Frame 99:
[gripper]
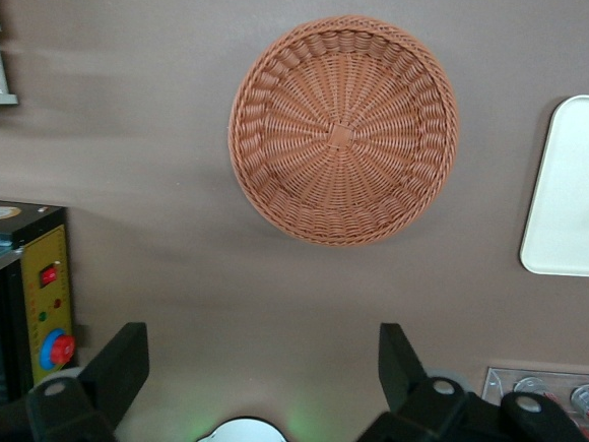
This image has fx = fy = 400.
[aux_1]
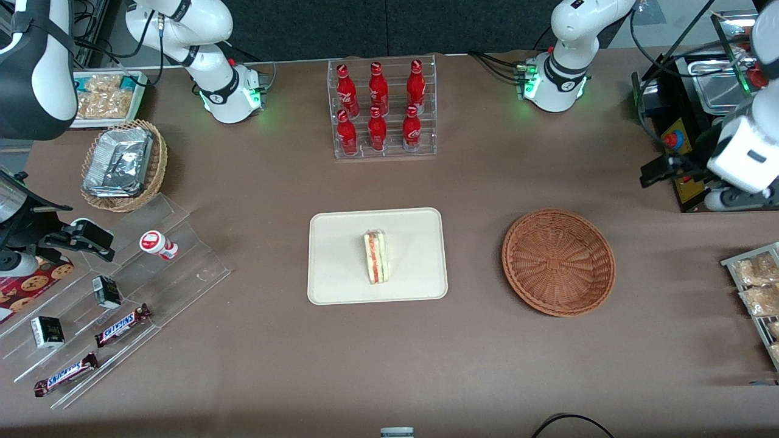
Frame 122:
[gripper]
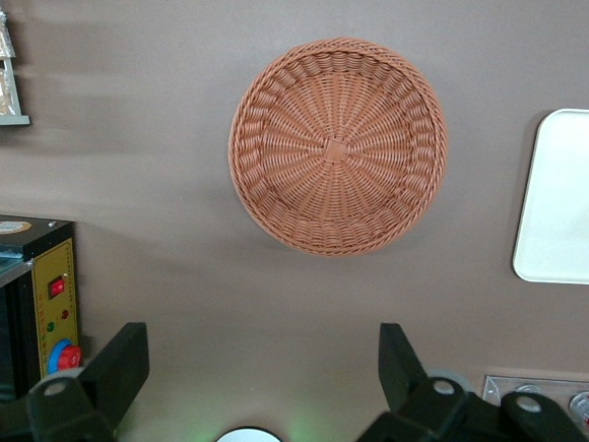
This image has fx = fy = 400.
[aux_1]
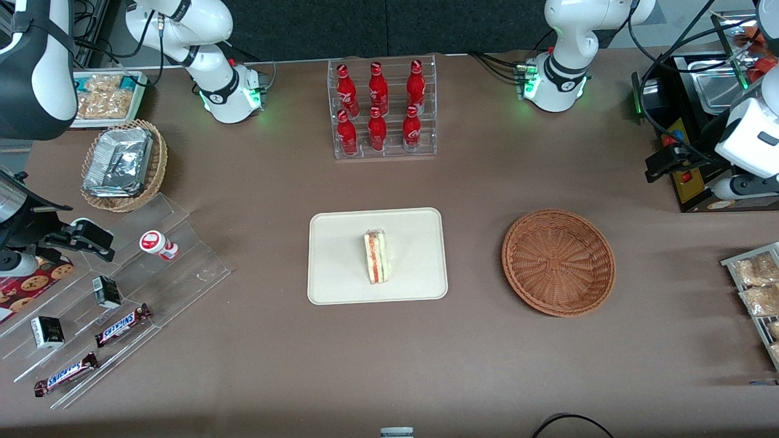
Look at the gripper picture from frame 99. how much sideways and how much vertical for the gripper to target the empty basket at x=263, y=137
left by 3.1 centimetres, up by 7.8 centimetres
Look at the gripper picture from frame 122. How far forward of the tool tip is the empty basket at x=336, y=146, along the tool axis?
42.5 centimetres
